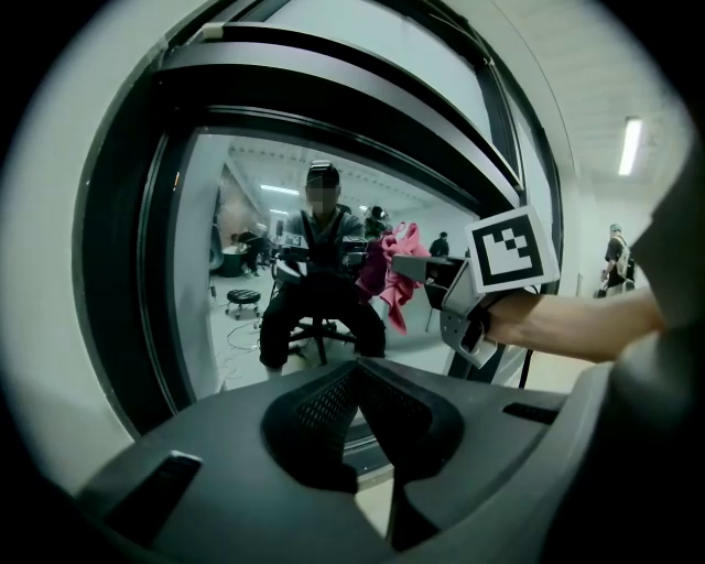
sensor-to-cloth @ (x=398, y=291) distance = 242 mm
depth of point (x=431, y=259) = 192 mm
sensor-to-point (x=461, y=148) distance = 224 mm
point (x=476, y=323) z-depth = 153 mm
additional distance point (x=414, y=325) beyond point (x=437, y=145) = 1065 mm
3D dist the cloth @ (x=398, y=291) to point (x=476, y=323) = 115 mm
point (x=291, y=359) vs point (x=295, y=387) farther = point (x=291, y=359)
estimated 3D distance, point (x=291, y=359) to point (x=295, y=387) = 1030 mm
